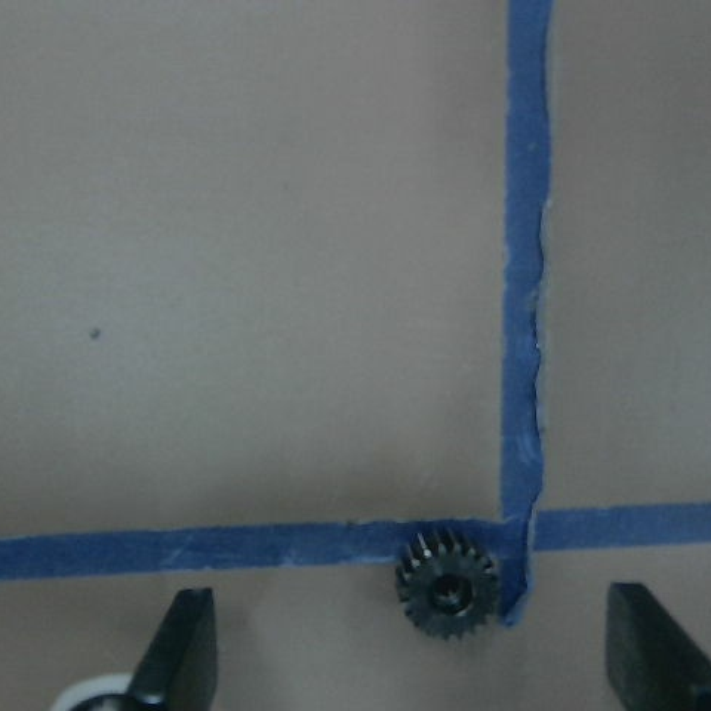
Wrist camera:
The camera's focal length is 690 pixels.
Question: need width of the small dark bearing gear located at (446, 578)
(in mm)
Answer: ~25 mm.

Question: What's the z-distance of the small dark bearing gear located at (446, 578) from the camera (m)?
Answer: ~0.164 m.

